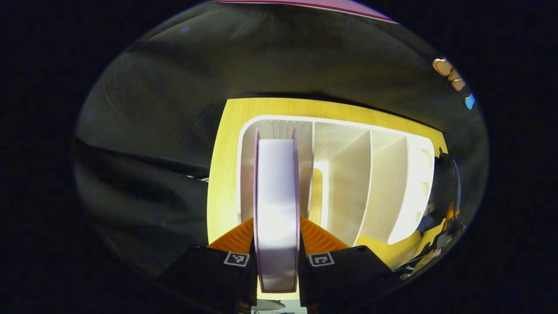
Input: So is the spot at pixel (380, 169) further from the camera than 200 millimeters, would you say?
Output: yes
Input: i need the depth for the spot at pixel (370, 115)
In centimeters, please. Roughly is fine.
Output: about 39 centimeters
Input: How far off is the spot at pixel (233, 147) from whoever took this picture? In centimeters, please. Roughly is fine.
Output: about 36 centimeters
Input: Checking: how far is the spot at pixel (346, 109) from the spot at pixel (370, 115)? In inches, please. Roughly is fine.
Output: about 4 inches
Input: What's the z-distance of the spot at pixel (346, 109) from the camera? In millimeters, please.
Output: about 391 millimeters
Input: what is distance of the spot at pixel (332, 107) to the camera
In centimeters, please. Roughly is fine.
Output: about 39 centimeters
